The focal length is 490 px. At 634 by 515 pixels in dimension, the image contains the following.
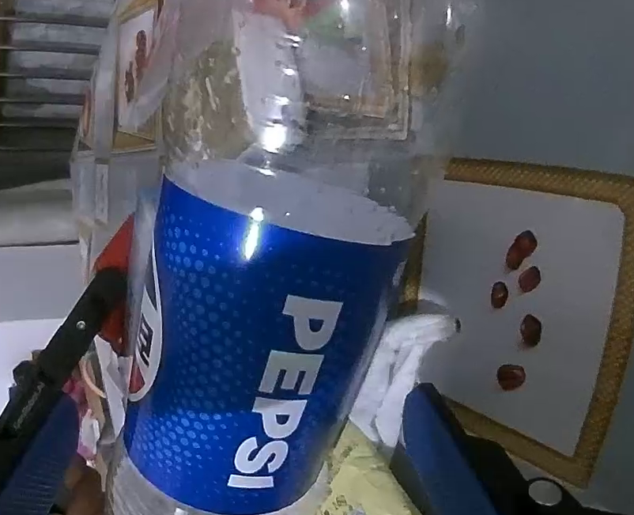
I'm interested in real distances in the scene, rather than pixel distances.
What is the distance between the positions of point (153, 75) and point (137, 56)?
0.160 ft

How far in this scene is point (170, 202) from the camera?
96mm

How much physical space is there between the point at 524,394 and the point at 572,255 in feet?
0.113

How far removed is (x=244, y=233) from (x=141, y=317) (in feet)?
0.130

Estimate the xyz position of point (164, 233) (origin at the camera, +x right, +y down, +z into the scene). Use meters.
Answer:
(-0.032, -0.005, 0.098)

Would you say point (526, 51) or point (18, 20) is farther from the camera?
point (18, 20)

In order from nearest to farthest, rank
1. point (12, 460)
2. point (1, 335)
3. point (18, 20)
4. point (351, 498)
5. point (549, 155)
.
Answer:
point (12, 460) < point (549, 155) < point (351, 498) < point (1, 335) < point (18, 20)

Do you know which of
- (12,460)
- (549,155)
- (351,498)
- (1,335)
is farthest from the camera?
(1,335)

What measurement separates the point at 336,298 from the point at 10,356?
1431 mm

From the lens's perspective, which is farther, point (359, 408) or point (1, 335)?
point (1, 335)

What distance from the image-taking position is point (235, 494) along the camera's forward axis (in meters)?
0.109

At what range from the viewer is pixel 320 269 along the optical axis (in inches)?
3.64

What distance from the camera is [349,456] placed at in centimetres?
13.9

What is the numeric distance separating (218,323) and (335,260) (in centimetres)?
2.6

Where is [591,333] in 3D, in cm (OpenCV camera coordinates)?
(6.0, 1.6, 9.3)

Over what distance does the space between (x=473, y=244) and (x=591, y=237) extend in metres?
0.033

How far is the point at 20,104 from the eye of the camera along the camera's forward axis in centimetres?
201.9

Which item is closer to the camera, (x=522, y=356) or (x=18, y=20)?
(x=522, y=356)

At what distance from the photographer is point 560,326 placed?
0.099 meters

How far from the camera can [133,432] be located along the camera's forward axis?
0.115 m

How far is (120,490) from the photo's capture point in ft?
0.398

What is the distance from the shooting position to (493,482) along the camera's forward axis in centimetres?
8.0

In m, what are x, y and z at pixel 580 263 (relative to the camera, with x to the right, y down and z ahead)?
(0.058, 0.001, 0.095)
